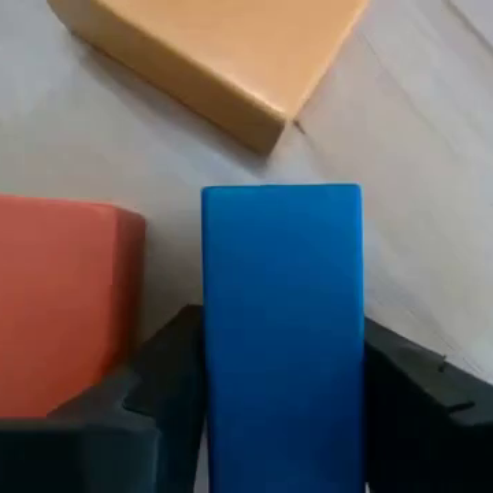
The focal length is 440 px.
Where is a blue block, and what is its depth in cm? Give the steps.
Position in the image: (284, 326)
Opposite edges: (205, 340), (363, 338)
Span in pixels = √((363 − 205)² + (340 − 338)²) = 158 px
Actual span ≈ 2.7 cm
Depth = focal length × actual span / span in pixels = 440 × 2.7 / 158 = 7.5 cm
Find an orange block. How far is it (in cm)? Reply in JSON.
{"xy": [49, 262], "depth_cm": 7.6}
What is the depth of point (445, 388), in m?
0.064
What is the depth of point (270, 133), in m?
0.082
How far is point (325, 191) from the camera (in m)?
0.076
